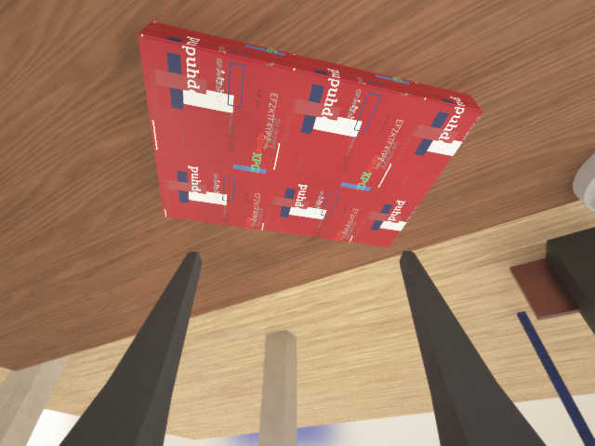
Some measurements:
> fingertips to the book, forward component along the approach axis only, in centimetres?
Roughly 11.5 centimeters
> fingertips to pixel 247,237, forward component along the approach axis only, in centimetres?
Roughly 13.9 centimeters
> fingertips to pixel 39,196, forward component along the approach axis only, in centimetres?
Roughly 13.8 centimeters
